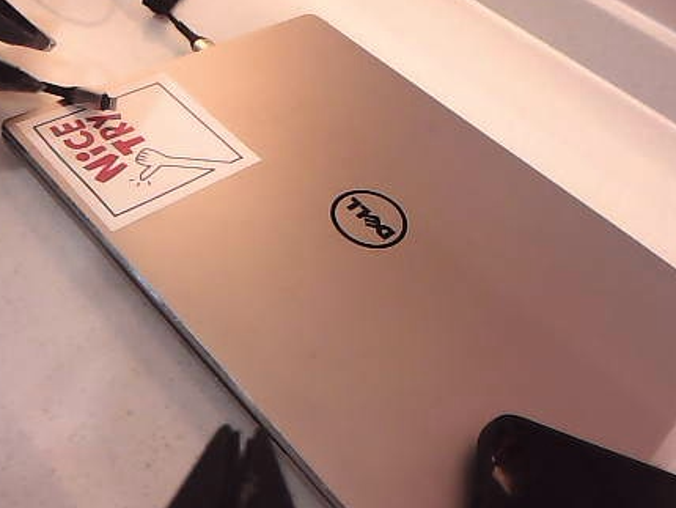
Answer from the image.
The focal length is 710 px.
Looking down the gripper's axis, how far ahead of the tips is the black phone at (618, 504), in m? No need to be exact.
0.11 metres

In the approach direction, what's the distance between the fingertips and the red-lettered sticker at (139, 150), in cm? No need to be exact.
26 centimetres

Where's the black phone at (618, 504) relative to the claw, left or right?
right

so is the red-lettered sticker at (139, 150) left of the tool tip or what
yes

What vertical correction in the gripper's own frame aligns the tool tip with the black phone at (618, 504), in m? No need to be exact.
0.16 metres down

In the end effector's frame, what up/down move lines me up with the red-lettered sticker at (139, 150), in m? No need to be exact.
0.10 metres down

